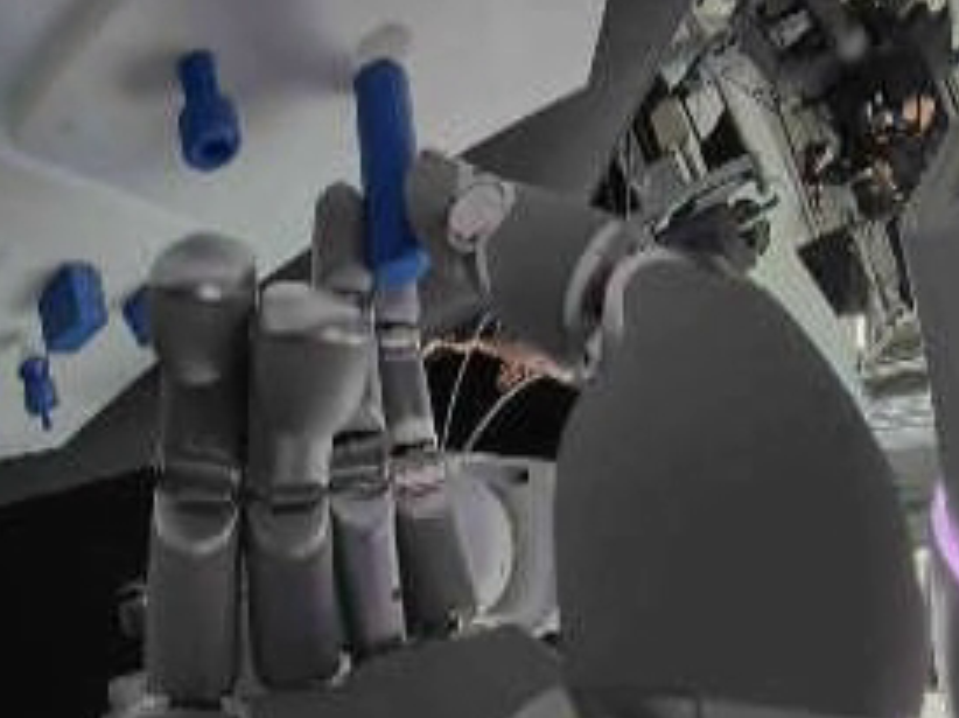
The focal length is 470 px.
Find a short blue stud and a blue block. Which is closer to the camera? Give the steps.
Short blue stud: at (208, 103), depth ≈ 8.3 cm
Blue block: at (71, 306), depth ≈ 11.0 cm
Comparison: 8.3 < 11.0
Closer: short blue stud
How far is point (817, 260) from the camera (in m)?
2.494
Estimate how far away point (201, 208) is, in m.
0.138
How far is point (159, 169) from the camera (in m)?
0.109
